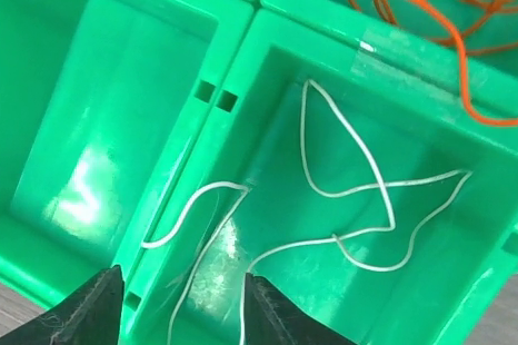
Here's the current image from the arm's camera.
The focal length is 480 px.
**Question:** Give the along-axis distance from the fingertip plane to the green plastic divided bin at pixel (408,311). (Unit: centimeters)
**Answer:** 2.5

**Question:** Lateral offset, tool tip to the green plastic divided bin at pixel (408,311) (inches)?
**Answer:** right 3.9

